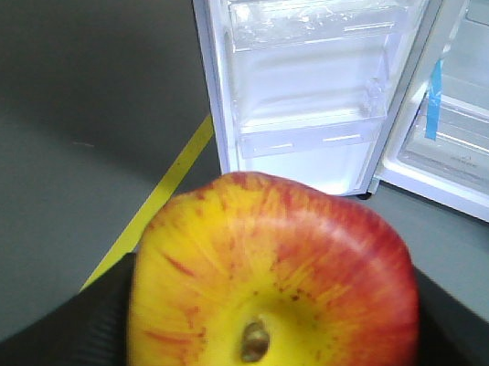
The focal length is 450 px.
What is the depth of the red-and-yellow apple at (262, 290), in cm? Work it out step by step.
Real span ~ 6.0 cm
Endpoints: (132, 290), (416, 290)
Span in pixels = 416 - 132 = 284 px
Depth = focal length * real span / span in pixels = 450 * 6.0 / 284 = 9.5 cm
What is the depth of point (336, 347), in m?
0.09
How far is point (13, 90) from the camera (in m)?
1.63
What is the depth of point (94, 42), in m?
1.66
